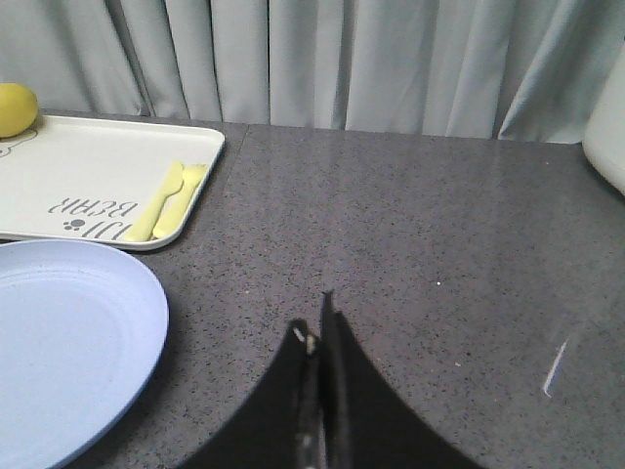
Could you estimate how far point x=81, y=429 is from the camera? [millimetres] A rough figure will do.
305
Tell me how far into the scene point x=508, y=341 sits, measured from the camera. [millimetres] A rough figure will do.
387
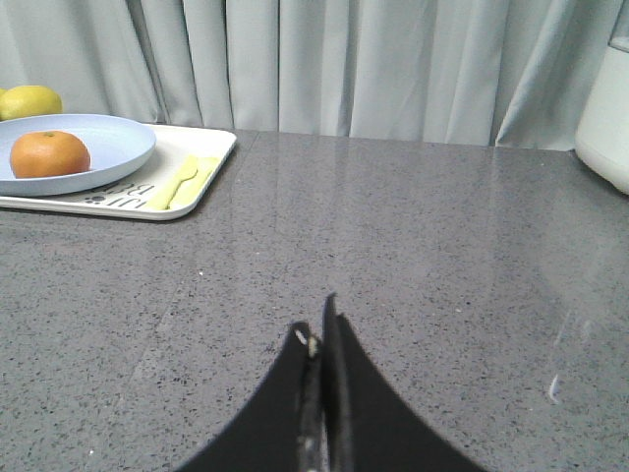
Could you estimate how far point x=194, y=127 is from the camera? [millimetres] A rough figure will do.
768
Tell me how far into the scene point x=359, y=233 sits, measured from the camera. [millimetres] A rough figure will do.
488
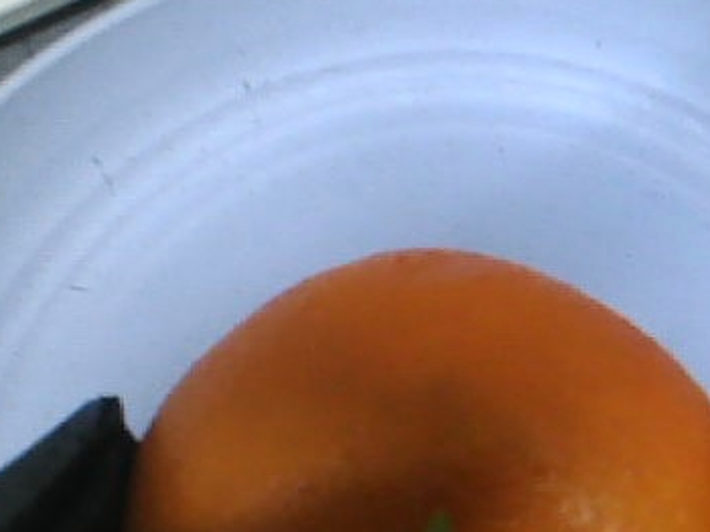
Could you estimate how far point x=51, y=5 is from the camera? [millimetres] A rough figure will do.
219
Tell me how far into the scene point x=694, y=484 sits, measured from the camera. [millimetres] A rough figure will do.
93
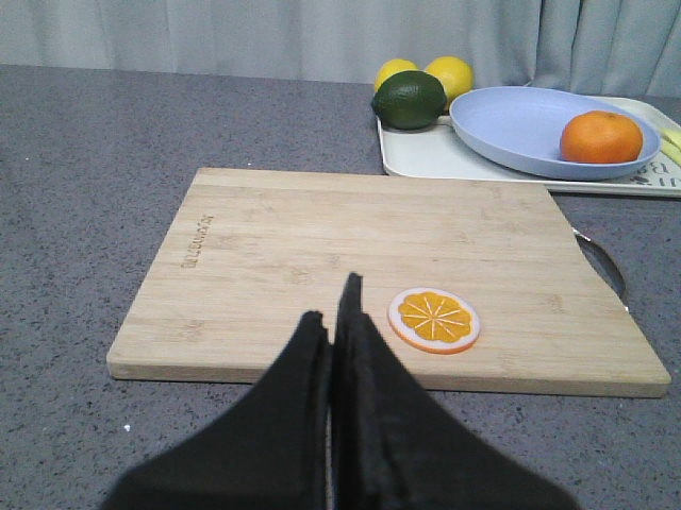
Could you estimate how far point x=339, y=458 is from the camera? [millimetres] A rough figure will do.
95
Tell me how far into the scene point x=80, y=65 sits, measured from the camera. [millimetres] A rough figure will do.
755
